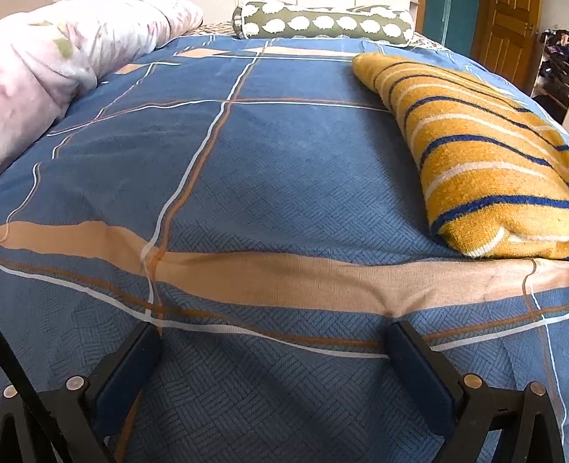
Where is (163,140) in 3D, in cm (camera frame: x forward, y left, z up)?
(19.9, 10.0, 7.7)

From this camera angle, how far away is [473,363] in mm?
83

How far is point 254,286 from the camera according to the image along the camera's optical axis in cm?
11.1

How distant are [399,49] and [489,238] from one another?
0.551 m

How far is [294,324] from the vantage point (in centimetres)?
10.0

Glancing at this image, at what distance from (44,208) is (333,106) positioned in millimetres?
268

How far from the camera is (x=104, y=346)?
89mm

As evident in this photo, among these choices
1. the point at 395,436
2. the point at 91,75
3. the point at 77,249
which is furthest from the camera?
the point at 91,75

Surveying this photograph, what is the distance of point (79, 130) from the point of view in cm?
23.7

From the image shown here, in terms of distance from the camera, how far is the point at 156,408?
0.075 meters

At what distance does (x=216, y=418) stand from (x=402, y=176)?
16.8 centimetres

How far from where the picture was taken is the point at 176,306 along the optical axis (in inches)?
4.09

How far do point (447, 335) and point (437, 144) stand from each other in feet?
0.318

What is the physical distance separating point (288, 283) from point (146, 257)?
0.071 meters

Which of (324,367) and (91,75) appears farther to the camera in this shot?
(91,75)

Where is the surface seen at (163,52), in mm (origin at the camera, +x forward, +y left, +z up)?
(427, 245, 377)

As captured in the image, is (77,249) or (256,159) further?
(256,159)

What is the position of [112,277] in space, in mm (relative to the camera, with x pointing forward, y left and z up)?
(112, 85, -22)

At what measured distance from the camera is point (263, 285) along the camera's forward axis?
111 mm

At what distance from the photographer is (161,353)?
0.298 feet

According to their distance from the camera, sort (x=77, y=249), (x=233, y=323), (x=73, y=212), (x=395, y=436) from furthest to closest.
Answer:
1. (x=73, y=212)
2. (x=77, y=249)
3. (x=233, y=323)
4. (x=395, y=436)

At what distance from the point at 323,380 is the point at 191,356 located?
0.050 m

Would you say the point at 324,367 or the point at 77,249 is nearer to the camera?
the point at 324,367
